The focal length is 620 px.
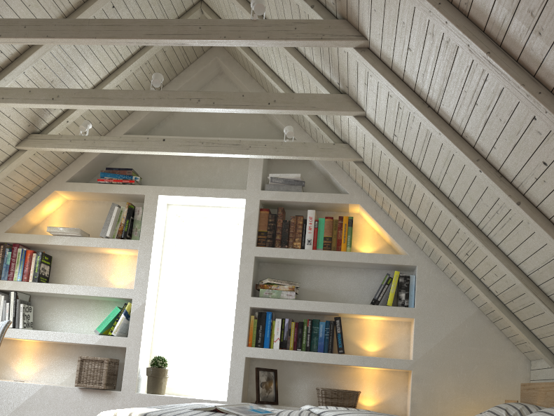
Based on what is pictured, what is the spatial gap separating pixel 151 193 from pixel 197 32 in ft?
6.21

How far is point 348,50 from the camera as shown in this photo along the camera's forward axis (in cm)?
251

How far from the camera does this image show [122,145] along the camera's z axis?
375cm

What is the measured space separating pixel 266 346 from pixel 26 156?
75.6 inches

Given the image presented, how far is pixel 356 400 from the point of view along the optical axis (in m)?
3.69

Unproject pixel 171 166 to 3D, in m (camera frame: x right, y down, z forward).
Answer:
(-0.76, -0.29, 4.48)

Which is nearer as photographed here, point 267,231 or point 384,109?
point 384,109

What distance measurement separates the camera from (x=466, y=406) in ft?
11.7

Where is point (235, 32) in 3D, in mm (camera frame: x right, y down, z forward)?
(-160, -668, 2476)

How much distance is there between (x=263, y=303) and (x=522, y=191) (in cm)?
207

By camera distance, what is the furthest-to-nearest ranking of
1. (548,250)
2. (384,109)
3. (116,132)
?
(116,132)
(384,109)
(548,250)

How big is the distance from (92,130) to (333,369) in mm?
2266

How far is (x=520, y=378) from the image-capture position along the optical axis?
11.8ft

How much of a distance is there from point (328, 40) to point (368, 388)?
233cm

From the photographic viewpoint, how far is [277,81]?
3.80 meters

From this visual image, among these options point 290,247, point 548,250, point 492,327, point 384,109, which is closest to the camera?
point 548,250

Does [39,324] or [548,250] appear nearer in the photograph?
[548,250]

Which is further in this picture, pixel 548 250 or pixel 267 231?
pixel 267 231

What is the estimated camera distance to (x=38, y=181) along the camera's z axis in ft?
13.9

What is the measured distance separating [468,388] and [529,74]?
2438mm

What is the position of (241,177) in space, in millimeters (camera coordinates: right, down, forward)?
(-251, -207, 4386)

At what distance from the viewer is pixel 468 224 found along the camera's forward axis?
2.81 m

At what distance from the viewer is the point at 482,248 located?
9.22 feet
